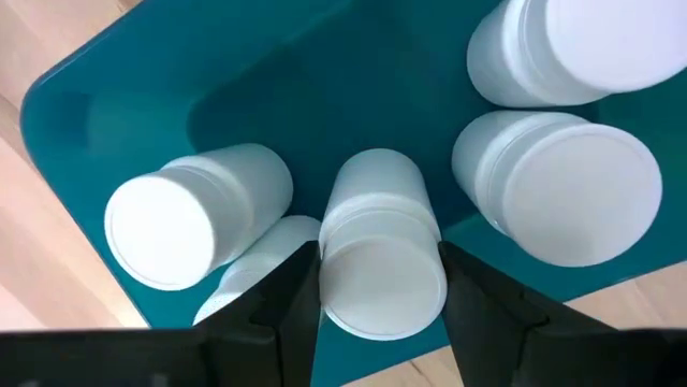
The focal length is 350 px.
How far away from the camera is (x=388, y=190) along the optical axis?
0.104 meters

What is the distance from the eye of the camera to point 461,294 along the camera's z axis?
0.084 meters

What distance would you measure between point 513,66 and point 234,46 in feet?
0.355

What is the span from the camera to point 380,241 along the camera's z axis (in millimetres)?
86

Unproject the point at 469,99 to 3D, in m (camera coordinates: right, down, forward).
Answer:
(0.051, -0.040, 0.143)

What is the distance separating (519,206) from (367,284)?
41 millimetres

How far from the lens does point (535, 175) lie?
0.255 feet

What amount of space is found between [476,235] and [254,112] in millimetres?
113

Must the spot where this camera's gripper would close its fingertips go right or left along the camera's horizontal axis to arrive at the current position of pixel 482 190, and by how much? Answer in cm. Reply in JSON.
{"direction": "right", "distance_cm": 2.8}

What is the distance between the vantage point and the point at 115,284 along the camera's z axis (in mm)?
191

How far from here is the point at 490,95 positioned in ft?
0.425

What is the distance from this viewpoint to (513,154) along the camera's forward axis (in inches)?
3.28

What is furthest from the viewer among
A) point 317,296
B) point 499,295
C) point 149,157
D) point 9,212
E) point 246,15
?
point 9,212

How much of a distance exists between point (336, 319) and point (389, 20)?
114 mm

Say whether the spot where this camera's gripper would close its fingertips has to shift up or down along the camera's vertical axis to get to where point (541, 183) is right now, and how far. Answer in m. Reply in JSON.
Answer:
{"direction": "up", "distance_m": 0.022}

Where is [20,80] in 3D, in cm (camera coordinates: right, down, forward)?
(-15.9, -5.7, 16.8)

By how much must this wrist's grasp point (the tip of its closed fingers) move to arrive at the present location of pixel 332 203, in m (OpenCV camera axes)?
(-0.015, -0.017, 0.007)

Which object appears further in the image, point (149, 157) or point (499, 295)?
point (149, 157)

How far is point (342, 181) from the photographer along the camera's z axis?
0.423 feet

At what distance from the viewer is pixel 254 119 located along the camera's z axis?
0.155 meters

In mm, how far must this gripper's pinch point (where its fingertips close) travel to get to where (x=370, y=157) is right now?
47

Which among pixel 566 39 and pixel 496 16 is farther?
pixel 496 16

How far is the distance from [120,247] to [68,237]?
0.410 feet

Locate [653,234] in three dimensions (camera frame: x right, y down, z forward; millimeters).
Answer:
(131, 16, 147)

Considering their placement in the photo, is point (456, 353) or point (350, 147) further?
point (350, 147)

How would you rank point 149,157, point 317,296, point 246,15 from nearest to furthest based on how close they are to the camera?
point 317,296
point 246,15
point 149,157
